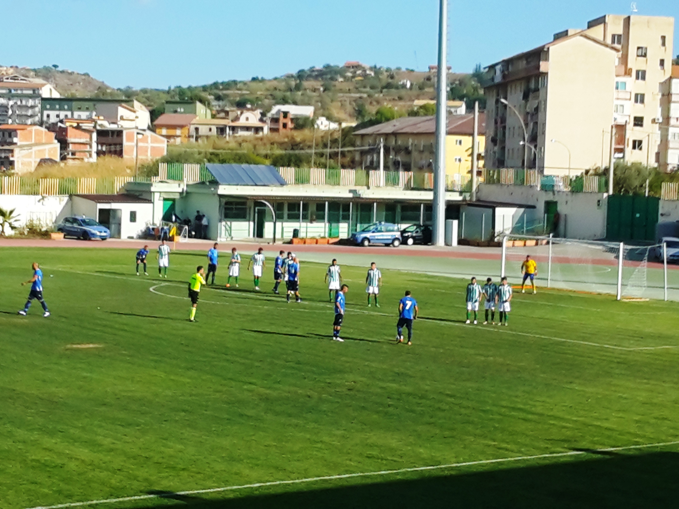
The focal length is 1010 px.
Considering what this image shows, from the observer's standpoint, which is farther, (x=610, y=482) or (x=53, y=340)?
(x=53, y=340)

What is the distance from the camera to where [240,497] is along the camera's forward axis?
13.7 m

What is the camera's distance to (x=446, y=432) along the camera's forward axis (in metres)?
17.7

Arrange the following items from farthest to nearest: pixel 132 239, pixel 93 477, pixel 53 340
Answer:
pixel 132 239 > pixel 53 340 > pixel 93 477

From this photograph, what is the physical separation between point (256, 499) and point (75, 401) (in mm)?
6587

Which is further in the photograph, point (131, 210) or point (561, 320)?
point (131, 210)

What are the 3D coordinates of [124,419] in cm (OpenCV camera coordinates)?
(-380, 291, 1775)

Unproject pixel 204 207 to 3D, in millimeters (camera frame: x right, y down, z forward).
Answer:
(-9708, -3409, 72419)

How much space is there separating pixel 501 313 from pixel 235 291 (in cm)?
1111

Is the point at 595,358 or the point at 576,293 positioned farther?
the point at 576,293

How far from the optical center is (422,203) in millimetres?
78746

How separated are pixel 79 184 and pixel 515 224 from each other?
32635mm

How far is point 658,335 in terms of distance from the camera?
31900 mm

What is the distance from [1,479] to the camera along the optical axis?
13.9 metres

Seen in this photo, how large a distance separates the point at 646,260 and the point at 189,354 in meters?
34.1

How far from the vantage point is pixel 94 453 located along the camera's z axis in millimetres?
15406

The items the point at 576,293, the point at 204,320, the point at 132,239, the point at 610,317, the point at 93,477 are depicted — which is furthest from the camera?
the point at 132,239

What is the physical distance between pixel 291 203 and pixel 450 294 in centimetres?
3412

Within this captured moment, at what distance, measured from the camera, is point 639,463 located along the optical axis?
16.2m

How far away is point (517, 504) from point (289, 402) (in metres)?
6.74

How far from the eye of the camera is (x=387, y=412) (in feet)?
63.0

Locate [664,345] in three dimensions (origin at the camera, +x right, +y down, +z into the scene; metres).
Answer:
(9.60, 2.68, 29.74)

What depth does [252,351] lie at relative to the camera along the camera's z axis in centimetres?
2509
